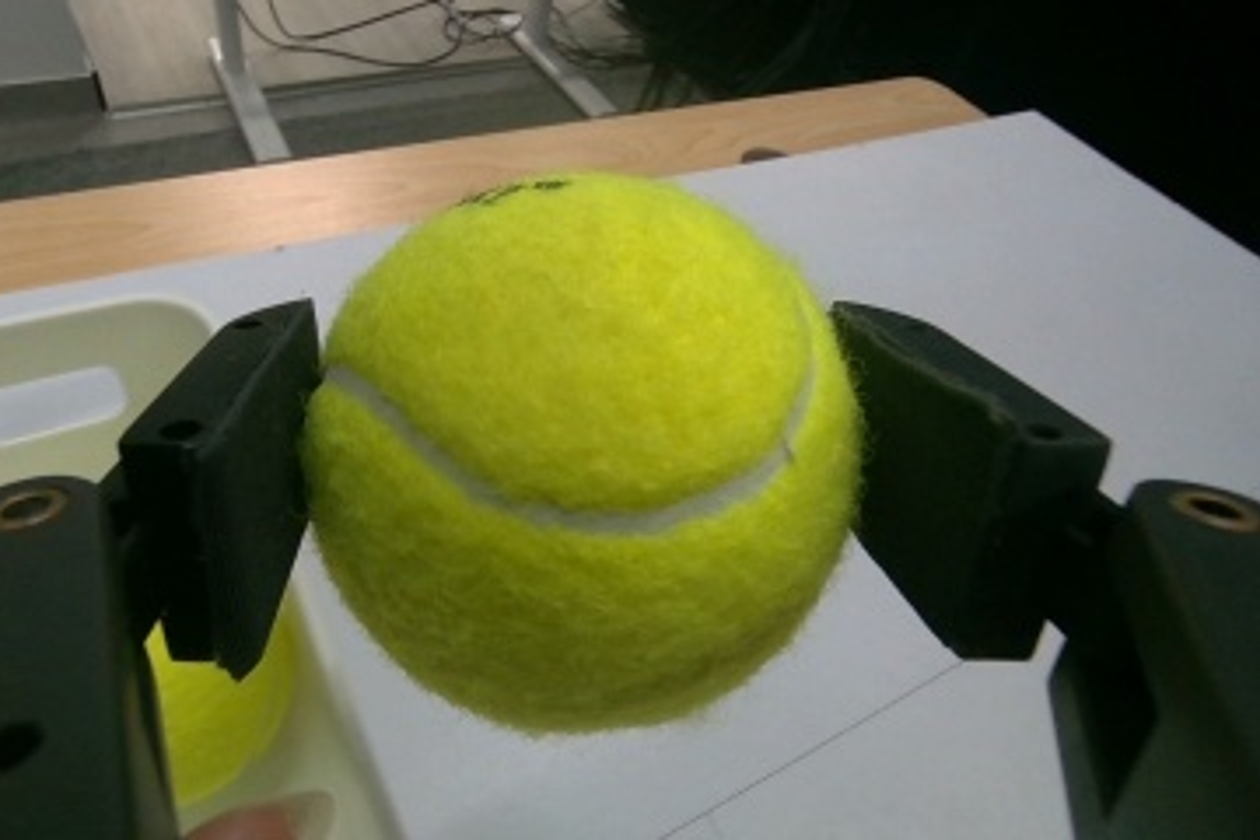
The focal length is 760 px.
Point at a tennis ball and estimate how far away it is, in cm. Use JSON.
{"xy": [579, 446], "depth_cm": 6.2}
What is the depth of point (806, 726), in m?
0.256
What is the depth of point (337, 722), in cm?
15.1
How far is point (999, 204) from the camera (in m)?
0.503
